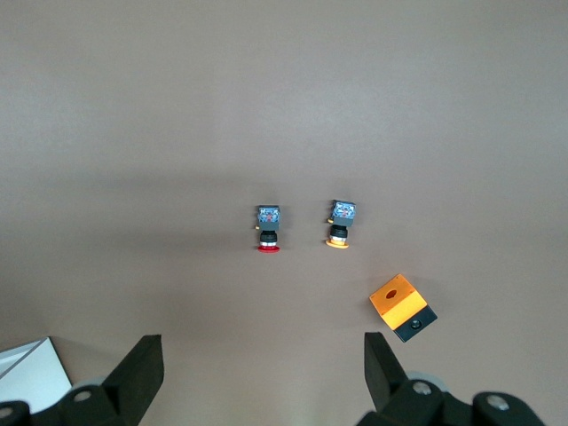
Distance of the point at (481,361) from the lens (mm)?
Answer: 658 mm.
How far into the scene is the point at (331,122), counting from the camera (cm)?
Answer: 55.7 cm.
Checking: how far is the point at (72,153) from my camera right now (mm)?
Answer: 555 mm.
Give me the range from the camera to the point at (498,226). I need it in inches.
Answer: 23.7 in.
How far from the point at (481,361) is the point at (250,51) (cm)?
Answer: 70.2 cm.
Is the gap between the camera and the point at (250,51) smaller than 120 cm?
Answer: Yes.
